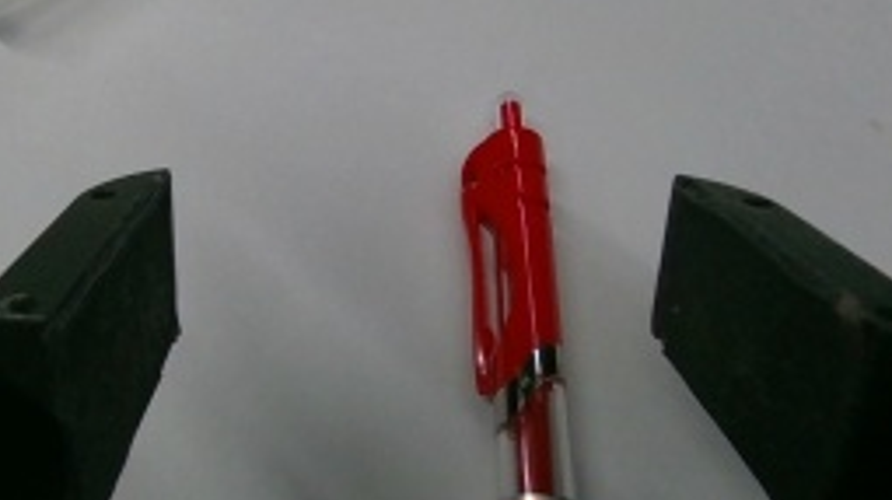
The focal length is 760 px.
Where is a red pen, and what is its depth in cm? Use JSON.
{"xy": [505, 173], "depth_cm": 13.8}
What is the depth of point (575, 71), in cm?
16.4
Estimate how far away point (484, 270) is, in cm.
13.2
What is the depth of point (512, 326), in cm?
12.4
